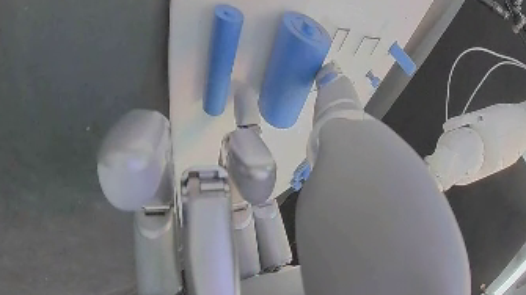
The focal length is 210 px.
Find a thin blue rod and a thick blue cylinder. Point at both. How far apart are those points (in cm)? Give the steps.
Thin blue rod: pixel (222, 55), depth ≈ 9.6 cm
Thick blue cylinder: pixel (289, 69), depth ≈ 12.0 cm
Offset in the image plane ≈ 3.2 cm
Depth offset = 12.0 − 9.6 = 2.4 cm
Distance = √(offset in the image plane² + depth offset²) = √(3.2² + 2.4²) = 4.0 cm
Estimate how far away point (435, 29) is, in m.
0.447
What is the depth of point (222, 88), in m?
0.109
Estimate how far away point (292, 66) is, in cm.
11.9
